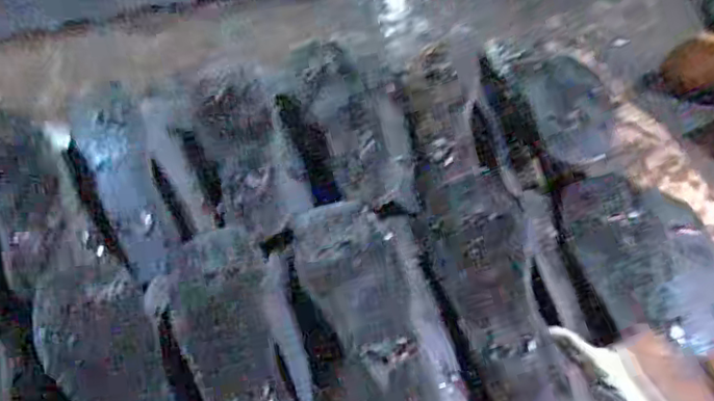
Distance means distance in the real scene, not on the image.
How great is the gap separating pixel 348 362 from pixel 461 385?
0.10m

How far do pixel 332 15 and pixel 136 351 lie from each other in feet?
1.90

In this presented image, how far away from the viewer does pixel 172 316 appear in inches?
22.33

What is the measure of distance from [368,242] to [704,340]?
11.83 inches

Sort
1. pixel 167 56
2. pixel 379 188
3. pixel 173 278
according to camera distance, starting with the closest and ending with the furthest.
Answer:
pixel 173 278, pixel 379 188, pixel 167 56

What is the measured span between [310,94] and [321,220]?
179 mm

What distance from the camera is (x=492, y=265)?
60.0cm

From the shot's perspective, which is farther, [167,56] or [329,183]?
[167,56]

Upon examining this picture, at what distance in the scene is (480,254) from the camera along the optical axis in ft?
2.00

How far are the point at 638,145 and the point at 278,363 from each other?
49.2 centimetres

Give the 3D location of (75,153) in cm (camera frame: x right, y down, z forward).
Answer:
(-29.7, -5.0, 68.2)

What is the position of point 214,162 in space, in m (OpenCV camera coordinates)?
(-0.152, -0.041, 0.692)

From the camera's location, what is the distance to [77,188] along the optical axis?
0.66m

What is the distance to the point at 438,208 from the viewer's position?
65.4cm

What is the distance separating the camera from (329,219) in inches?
25.36

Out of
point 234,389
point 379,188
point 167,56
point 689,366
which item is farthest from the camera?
point 167,56

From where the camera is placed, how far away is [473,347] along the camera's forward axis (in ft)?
1.82

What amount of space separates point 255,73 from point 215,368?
0.36 meters

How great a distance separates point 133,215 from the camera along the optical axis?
653mm

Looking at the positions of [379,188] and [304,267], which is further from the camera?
[379,188]

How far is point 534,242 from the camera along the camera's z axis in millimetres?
609

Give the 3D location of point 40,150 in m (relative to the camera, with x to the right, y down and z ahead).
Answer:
(-0.333, -0.053, 0.680)

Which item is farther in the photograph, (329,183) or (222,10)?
(222,10)
